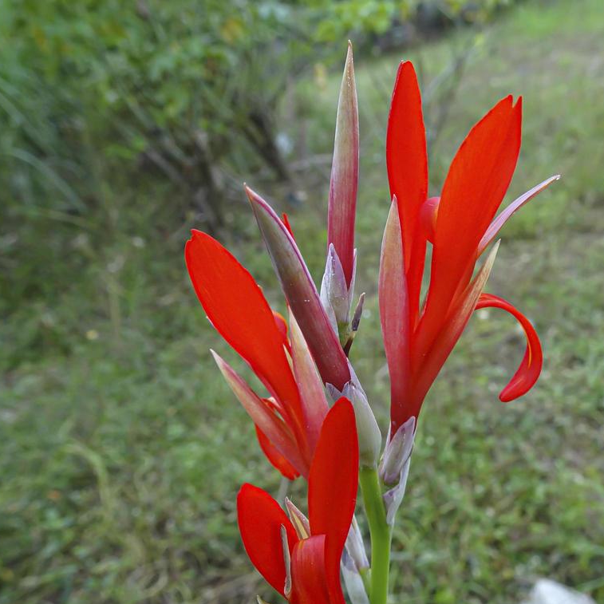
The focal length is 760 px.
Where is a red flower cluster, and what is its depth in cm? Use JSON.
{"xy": [326, 369], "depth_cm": 15.8}
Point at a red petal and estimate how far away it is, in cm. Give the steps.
Pixel: (408, 172)
Edge pixels: (403, 64), (416, 313)
Size in pixels = √((416 - 403)² + (313 - 64)²) = 249 px
Actual size ≈ 5.0 cm
Depth = focal length · actual size / size in pixels = 760 · 5.0 / 249 = 15.3 cm
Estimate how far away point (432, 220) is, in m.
0.15
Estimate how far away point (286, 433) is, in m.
0.17
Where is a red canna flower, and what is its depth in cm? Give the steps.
Pixel: (448, 240)
Edge pixels: (414, 68), (416, 415)
Size in pixels = √((416 - 414)² + (415 - 68)²) = 347 px
Actual size ≈ 7.1 cm
Depth = focal length · actual size / size in pixels = 760 · 7.1 / 347 = 15.6 cm
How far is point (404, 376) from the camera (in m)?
0.17
